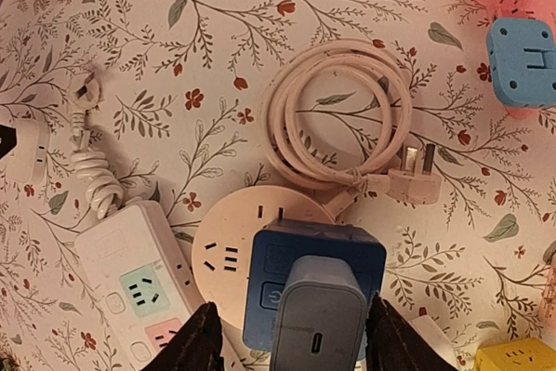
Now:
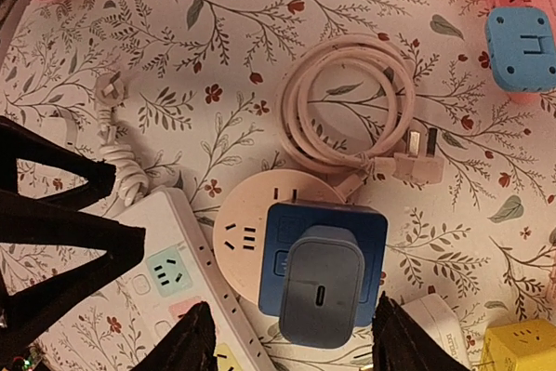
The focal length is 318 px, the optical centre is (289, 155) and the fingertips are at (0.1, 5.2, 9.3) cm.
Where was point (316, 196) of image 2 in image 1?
[304, 216]
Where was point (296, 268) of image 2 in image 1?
[289, 313]
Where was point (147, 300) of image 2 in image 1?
[122, 320]
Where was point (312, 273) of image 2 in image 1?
[308, 320]
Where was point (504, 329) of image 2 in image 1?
[496, 349]
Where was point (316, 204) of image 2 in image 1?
[305, 226]
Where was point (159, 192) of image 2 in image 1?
[134, 206]
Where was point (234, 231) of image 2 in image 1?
[215, 250]
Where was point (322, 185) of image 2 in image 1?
[310, 204]
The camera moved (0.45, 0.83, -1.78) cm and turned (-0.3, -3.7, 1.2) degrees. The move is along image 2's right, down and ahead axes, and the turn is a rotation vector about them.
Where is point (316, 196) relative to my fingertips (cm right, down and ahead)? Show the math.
Match in image 1: (304, 216)
Lens distortion: small
With the camera's turn undone = (304, 216) rotated by (0.3, 3.7, -1.2) degrees = (326, 214)
Parallax in y = 214 - 196 = 18 px
Pixels from centre = 214 - 155 = 59 px
Depth = (focal length · move down - pixels from centre · move ahead) / parallax = (318 · 0.83 - 59 · (-1.78)) / 18 = (263.94 - (-105.02)) / 18 = 368.96 / 18 = 20.5 cm
Right of the camera = (x - centre x) · depth / focal length = (316 - 289) · 20.5 / 318 = 1.7 cm
Down from the camera = (y - centre y) · depth / focal length = (196 - 155) · 20.5 / 318 = 2.6 cm
From the fingertips = (right, down, depth) - fingertips = (1.7, 2.6, 20.5) - (0.1, 5.2, 9.3) = (1.6, -2.6, 11.2) cm
Between the fingers? no
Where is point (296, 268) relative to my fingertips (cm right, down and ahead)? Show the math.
Match in image 1: (289, 313)
Lens distortion: too large to triangulate
Depth ≈ 10.7 cm
Right of the camera ≈ 0.2 cm
Down from the camera ≈ 4.0 cm
From the fingertips = (right, down, depth) - fingertips = (0.2, 4.0, 10.7) - (0.1, 5.2, 9.3) = (0.1, -1.2, 1.4) cm
Between the fingers? no
